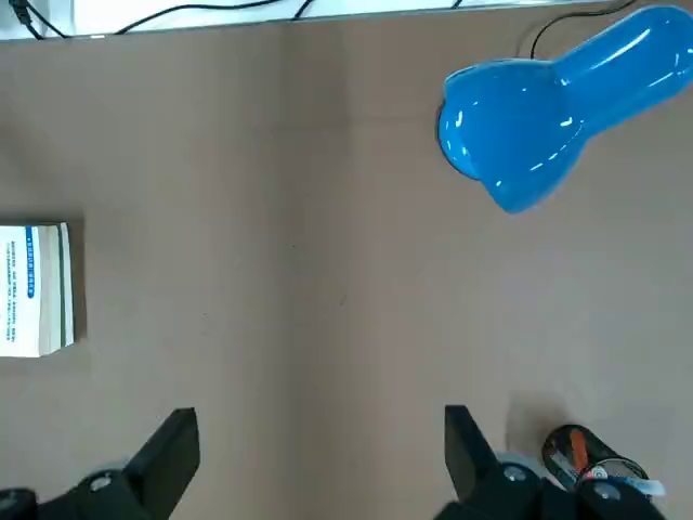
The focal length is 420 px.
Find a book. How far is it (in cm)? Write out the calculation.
Pixel: (37, 314)
Endpoints: (37, 225), (37, 356)
Span in the image = 356 − 225 = 131 px
Real span ≈ 16.7 cm
Distance = focal length × real span / span in the image = 420 × 16.7 / 131 = 53.5 cm
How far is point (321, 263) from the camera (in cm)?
57.5
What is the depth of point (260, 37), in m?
0.560
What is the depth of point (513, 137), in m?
0.260
